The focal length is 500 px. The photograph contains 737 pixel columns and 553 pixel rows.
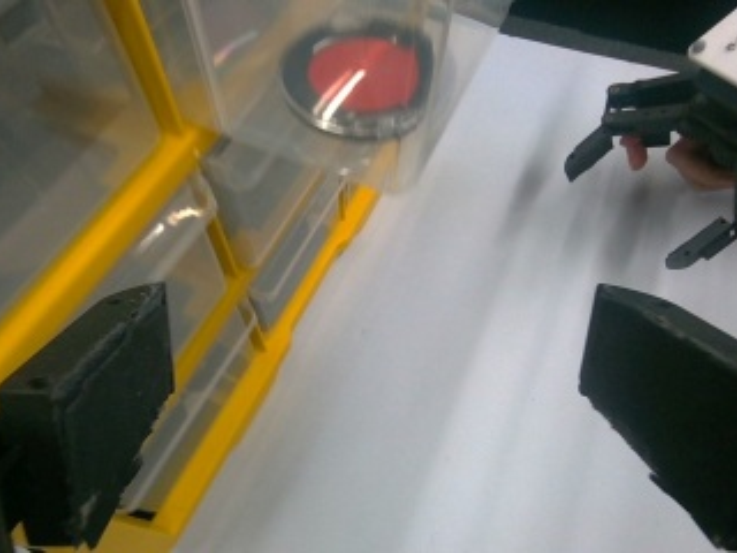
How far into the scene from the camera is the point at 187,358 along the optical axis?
23.4 centimetres

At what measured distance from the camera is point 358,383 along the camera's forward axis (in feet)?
1.164

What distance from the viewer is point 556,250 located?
41.6cm

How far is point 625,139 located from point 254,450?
34.8 cm

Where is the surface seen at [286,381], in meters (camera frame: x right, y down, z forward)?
(-0.059, 0.075, 0.354)

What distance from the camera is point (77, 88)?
0.137 m

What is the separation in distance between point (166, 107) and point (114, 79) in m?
0.020

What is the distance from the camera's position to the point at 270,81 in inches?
6.26

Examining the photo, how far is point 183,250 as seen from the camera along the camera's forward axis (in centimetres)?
18.0

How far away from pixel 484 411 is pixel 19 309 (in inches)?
11.36

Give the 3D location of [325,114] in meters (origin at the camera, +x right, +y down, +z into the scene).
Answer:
(-0.014, -0.052, 0.160)

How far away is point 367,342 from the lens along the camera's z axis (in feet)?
1.216

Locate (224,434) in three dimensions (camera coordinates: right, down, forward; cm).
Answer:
(-9.1, 9.9, 30.8)

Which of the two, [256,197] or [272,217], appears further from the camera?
[272,217]

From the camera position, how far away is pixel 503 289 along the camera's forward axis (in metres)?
0.397

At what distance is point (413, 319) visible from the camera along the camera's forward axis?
0.382 metres

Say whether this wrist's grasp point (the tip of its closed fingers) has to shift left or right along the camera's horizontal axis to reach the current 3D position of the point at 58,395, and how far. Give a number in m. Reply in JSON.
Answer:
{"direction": "left", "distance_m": 0.041}

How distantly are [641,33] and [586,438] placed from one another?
54.87 inches

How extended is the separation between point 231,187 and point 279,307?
155 millimetres

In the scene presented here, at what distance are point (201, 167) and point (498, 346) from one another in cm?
26.2

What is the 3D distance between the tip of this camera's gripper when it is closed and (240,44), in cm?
9.9

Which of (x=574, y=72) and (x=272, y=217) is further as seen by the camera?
(x=574, y=72)

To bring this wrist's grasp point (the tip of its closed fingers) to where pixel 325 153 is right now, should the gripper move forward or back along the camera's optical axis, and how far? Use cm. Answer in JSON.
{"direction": "forward", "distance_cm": 5.2}

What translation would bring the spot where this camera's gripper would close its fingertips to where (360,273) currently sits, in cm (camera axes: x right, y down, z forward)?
(-0.9, -1.0, 28.8)

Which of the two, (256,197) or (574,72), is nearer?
(256,197)

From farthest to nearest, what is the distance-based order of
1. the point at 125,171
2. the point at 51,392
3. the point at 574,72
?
1. the point at 574,72
2. the point at 125,171
3. the point at 51,392

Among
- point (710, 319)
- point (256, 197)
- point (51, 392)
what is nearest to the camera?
point (51, 392)
